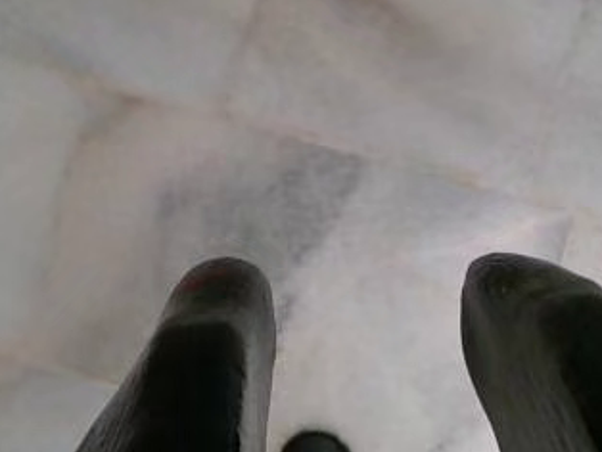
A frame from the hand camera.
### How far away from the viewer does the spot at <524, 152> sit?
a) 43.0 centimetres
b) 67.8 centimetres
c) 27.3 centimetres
b

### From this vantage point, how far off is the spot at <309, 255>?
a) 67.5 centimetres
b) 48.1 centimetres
a

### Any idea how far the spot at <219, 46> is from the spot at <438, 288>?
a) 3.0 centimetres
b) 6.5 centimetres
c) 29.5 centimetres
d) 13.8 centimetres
c

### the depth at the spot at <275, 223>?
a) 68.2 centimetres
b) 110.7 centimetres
a

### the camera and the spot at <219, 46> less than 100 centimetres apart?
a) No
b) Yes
b

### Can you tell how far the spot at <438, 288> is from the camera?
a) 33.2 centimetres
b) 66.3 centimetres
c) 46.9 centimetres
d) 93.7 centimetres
b

